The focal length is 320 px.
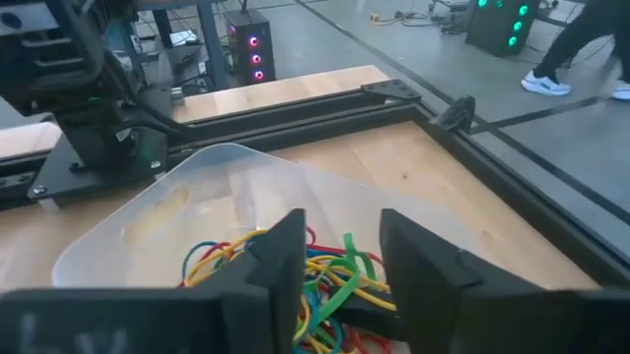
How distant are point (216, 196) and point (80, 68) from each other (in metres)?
0.150

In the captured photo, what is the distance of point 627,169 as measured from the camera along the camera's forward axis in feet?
4.447

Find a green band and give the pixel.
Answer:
(350, 282)

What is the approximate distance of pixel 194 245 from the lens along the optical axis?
27.1 cm

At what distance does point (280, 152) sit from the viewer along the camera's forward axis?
1.217ft

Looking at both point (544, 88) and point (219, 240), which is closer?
point (219, 240)

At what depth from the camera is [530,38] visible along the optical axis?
251.7cm

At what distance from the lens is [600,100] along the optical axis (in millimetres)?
1815

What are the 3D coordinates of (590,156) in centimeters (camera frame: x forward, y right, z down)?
(143.4, 125.8, -8.5)

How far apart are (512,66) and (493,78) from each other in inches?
11.40

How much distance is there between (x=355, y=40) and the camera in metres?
2.817

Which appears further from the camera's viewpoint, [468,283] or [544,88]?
[544,88]

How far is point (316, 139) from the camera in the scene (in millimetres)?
385

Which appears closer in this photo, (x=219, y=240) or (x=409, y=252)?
(x=409, y=252)

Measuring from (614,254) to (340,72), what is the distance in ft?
1.368

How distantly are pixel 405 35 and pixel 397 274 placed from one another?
10.405 ft

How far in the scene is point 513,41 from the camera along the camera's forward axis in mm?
2320

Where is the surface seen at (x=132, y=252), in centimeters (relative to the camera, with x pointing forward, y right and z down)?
(26.8, -15.3, 6.5)
